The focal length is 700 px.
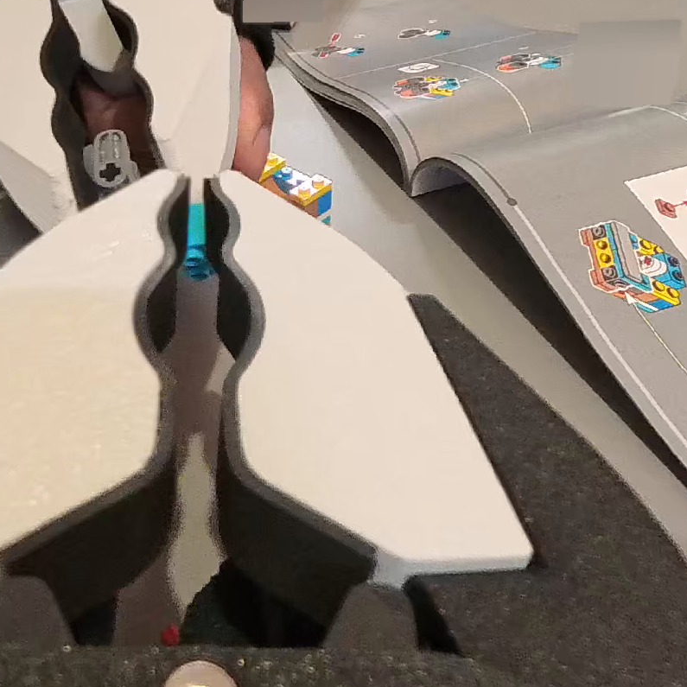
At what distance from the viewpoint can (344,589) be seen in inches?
2.93

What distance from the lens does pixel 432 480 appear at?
78 millimetres

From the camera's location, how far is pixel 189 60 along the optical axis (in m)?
0.15

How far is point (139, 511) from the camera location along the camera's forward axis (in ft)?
0.24

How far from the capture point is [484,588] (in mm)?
71
